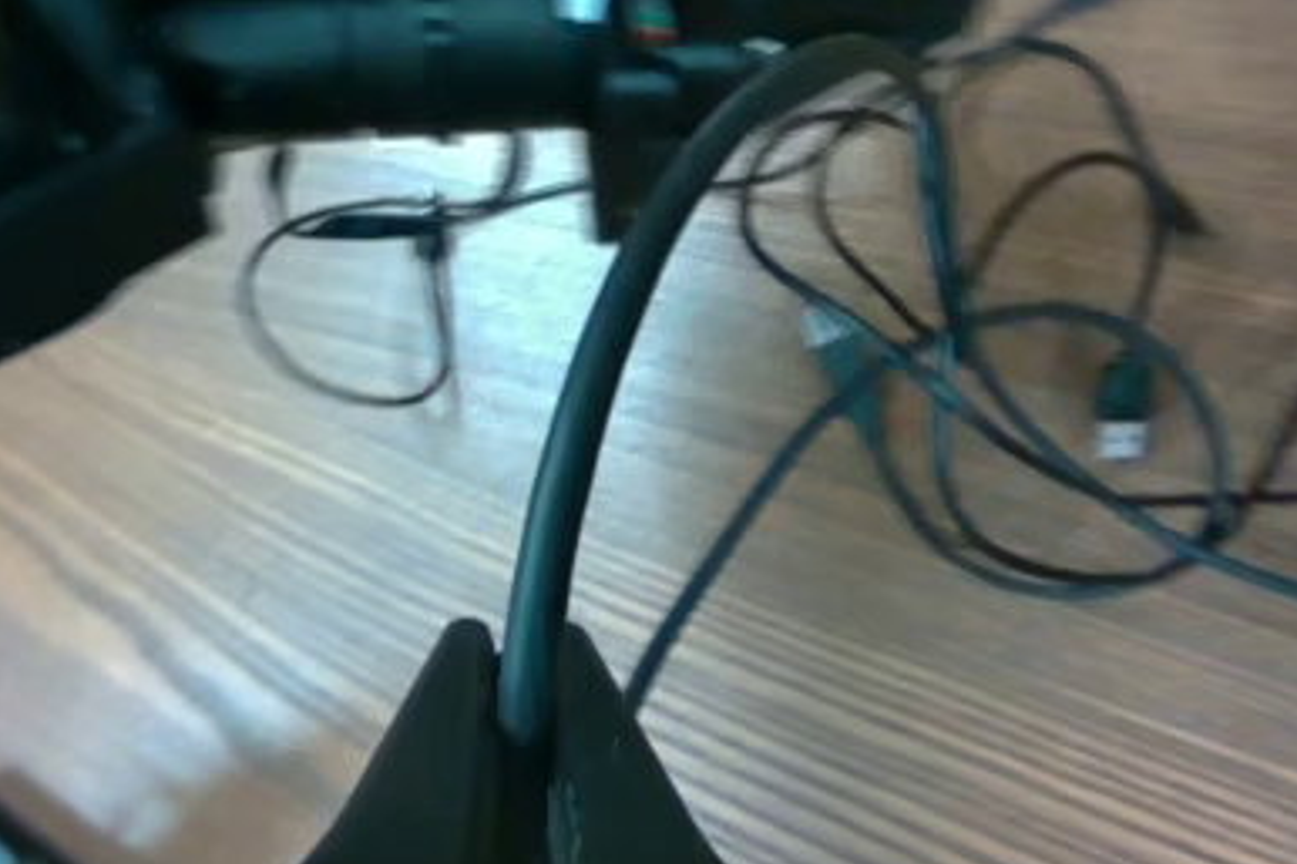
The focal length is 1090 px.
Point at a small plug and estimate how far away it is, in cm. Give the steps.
Pixel: (1123, 405)
Opposite edges: (1125, 354), (1125, 462)
Size in the image = 462 - 354 = 108 px
Physical size: about 3.2 cm
Distance = focal length * physical size / size in the image = 1090 * 3.2 / 108 = 32.3 cm
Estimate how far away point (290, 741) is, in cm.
45.5
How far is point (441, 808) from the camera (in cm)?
6.2
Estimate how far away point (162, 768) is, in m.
0.487
